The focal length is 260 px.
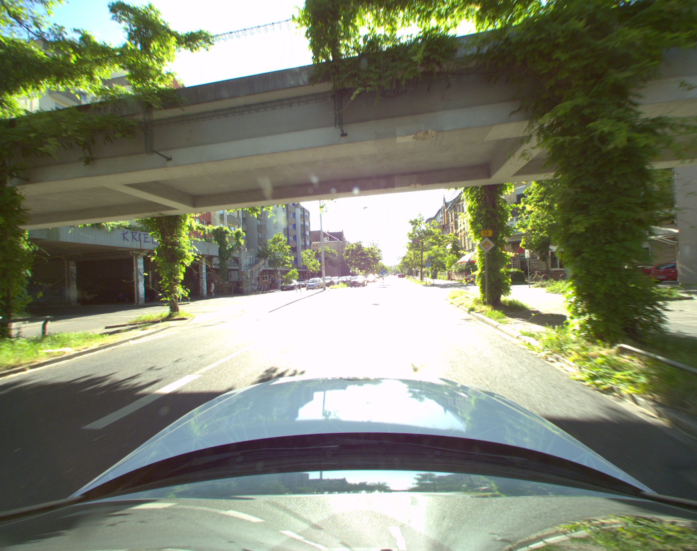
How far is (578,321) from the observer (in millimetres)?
4495

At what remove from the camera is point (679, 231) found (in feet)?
41.4

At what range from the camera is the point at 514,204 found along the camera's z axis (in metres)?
9.94

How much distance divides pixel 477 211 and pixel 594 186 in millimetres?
5710

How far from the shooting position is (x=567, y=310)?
5.04m

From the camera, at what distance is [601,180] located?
14.5ft

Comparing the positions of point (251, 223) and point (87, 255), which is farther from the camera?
point (251, 223)

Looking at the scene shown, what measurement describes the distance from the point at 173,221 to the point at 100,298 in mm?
28651

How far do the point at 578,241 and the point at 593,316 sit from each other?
4.37ft

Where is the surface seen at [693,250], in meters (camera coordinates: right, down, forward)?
(15.73, -1.06, 12.07)

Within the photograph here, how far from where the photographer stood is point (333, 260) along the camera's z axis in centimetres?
7539

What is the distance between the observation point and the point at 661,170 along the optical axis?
13.6 feet

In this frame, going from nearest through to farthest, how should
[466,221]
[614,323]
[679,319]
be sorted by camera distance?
[614,323]
[679,319]
[466,221]

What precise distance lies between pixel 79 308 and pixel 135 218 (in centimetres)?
1923

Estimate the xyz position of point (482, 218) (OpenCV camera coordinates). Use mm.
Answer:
(4962, -2120, 10061)

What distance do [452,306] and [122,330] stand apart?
13176 mm

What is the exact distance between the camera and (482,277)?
1023 cm

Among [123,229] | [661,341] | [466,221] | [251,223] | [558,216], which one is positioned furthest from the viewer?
[251,223]

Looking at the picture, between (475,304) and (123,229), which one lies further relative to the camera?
(123,229)

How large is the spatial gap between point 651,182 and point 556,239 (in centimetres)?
149

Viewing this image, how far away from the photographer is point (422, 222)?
123 ft

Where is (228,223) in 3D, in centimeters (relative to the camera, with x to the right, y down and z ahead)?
(-2288, -914, 4767)
